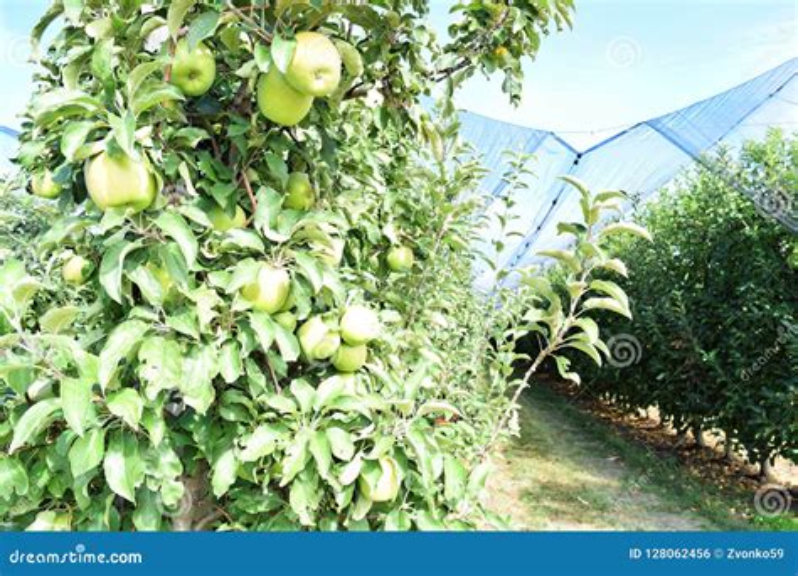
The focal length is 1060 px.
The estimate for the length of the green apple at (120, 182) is 7.9 centimeters.
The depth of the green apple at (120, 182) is 109.9 centimeters.
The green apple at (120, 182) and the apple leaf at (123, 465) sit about 30.1 centimeters from each other.
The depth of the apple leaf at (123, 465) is 113.4 centimeters.
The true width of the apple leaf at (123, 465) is 4.3 centimeters.
